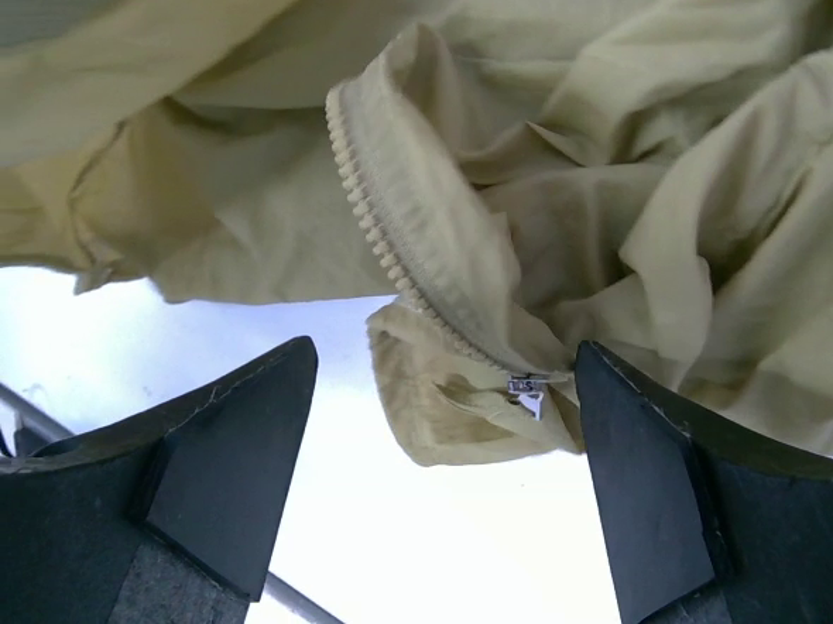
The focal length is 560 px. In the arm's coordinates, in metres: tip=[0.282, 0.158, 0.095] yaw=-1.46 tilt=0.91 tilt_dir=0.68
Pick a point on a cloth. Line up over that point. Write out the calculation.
Cloth: pixel (631, 150)
Going straight down, the gripper lands at: (449, 349)
Error right in the image ≈ 0.030 m
Error up in the image ≈ 0.055 m
Image right, in the arm's axes = (cos(yaw), sin(yaw)) = (cos(-1.46), sin(-1.46)) = (0.111, -0.994)
Image up, in the arm's axes = (-sin(yaw), cos(yaw)) = (0.994, 0.111)
Move = error right × image right + error up × image up = 0.030 × (0.111, -0.994) + 0.055 × (0.994, 0.111) = (0.058, -0.024) m
Goal = tip + move = (0.282, 0.158) + (0.058, -0.024) = (0.340, 0.134) m
Length of the move = √(0.058² + (-0.024)²) = 0.063 m
Lined up already (within 0.02 m)? 0.063 ≥ 0.02, so no
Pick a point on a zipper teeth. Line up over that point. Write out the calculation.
Zipper teeth: pixel (343, 150)
Going straight down, the gripper lands at: (449, 349)
Error right in the image ≈ -0.007 m
Error up in the image ≈ 0.051 m
Image right, in the arm's axes = (cos(yaw), sin(yaw)) = (cos(-1.46), sin(-1.46)) = (0.111, -0.994)
Image up, in the arm's axes = (-sin(yaw), cos(yaw)) = (0.994, 0.111)
Move = error right × image right + error up × image up = -0.007 × (0.111, -0.994) + 0.051 × (0.994, 0.111) = (0.050, 0.013) m
Goal = tip + move = (0.282, 0.158) + (0.050, 0.013) = (0.332, 0.171) m
Length of the move = √(0.050² + 0.013²) = 0.052 m
Lined up already (within 0.02 m)? 0.052 ≥ 0.02, so no
